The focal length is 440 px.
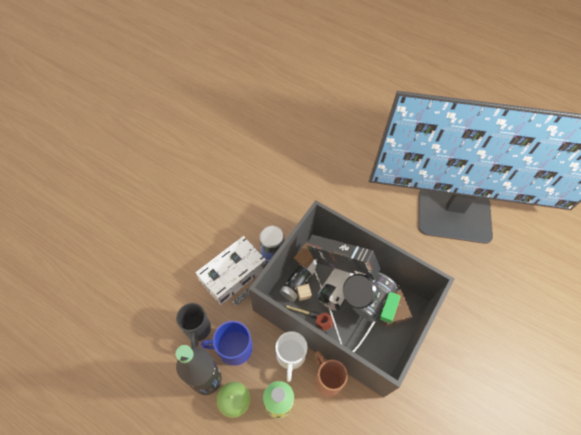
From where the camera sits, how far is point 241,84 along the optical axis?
1606mm

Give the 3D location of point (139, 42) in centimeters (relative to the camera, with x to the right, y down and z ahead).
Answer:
(-58.6, -68.1, 170.6)

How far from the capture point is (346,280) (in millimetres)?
1088

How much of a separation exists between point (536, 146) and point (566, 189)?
213 millimetres

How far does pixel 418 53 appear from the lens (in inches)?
67.14

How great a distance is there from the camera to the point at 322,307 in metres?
1.199

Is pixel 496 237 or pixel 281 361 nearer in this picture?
pixel 281 361

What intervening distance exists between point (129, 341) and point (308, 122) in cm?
89.3

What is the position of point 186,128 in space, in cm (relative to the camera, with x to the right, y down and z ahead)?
(-35.4, -30.5, 150.1)

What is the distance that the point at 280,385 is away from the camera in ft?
3.244

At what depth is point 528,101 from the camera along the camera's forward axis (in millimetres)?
1595

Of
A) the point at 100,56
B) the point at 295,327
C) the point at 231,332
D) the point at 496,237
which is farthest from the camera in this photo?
the point at 100,56

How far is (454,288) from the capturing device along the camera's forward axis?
123.7 centimetres

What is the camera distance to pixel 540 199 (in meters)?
1.211

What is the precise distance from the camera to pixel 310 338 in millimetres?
1063

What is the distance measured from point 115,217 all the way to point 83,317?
0.307 meters

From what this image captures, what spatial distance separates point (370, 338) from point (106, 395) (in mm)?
679

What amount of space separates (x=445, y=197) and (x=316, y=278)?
1.613 ft

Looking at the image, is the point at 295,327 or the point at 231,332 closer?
the point at 295,327

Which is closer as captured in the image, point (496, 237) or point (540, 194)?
point (540, 194)

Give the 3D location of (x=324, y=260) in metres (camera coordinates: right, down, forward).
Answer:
(0.087, 0.110, 1.126)

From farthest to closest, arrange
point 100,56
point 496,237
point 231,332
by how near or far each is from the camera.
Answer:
1. point 100,56
2. point 496,237
3. point 231,332

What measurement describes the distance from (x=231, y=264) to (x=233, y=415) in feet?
1.234
